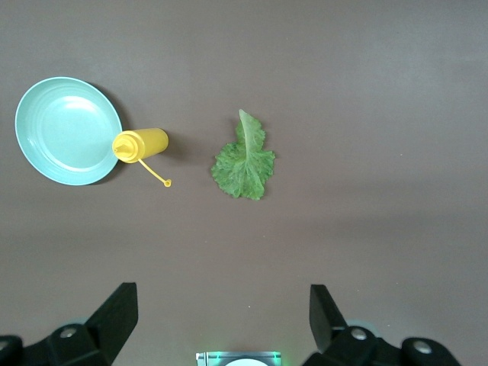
Q: From the hand camera, give the lettuce leaf at 242,168's vertical offset from the gripper centerline. (Unit: centimetres)
A: 4.4 centimeters up
Q: Shift the hand to face the yellow squeeze bottle at 136,145: how much over and up or down, in centimetres?
A: 14.6 centimeters left and 8.5 centimeters up
Q: how much to nudge the hand left or right for the lettuce leaf at 242,168
(Unit: centimetres)
A: 0.9 centimeters right
Q: how far forward along the approach axis is the yellow squeeze bottle at 136,145 relative to the finger tips
(Unit: centimetres)
A: around 27.6 centimeters
Q: Need depth of the lettuce leaf at 242,168 from the camera. (Unit: centimetres)
A: around 56.5 centimeters
